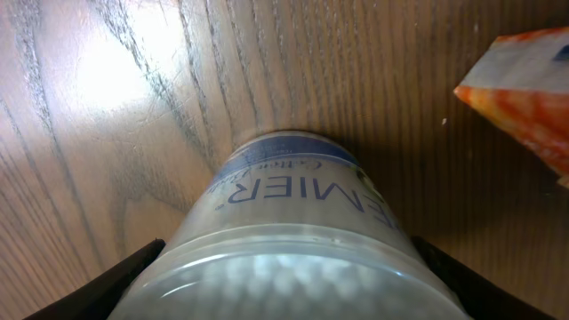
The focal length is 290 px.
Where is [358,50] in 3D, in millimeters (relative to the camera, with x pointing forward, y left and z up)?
(111, -30, 42)

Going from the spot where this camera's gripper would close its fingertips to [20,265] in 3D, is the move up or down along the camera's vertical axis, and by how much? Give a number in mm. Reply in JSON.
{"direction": "down", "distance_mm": 26}

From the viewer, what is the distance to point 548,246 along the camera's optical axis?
13.8 cm

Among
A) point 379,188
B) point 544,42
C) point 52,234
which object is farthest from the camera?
point 52,234

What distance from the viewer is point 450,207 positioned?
134 mm

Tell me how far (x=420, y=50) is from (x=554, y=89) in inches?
1.88

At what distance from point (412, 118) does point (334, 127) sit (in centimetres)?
3.2

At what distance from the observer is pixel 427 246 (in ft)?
0.274

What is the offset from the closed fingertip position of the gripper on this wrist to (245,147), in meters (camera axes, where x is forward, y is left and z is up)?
(0.026, 0.015, 0.040)

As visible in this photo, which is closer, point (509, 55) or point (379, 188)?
point (509, 55)

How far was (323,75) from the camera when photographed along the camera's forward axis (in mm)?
115

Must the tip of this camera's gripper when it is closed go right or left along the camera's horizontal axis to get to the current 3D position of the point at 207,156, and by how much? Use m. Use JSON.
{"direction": "left", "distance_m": 0.034}

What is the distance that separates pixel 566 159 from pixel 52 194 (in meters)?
0.212

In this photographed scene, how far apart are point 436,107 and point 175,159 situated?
115 millimetres

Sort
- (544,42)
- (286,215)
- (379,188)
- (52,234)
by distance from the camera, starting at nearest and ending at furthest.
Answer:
(286,215) → (544,42) → (379,188) → (52,234)

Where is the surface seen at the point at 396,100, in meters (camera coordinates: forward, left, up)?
(0.117, -0.047, 0.023)

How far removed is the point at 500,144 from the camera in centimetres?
12.1

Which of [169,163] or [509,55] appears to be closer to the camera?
[509,55]

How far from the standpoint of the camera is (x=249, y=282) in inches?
2.05

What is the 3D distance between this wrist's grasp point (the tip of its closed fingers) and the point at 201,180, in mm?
61

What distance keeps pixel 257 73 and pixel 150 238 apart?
0.102 m

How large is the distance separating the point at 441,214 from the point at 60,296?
8.55 inches

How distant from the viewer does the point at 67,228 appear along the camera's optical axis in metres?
0.151

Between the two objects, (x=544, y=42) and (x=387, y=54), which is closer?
(x=544, y=42)

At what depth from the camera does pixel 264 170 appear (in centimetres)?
8.6

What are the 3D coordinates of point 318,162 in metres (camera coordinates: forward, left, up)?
(0.092, -0.012, -0.001)

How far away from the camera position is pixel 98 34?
0.375 feet
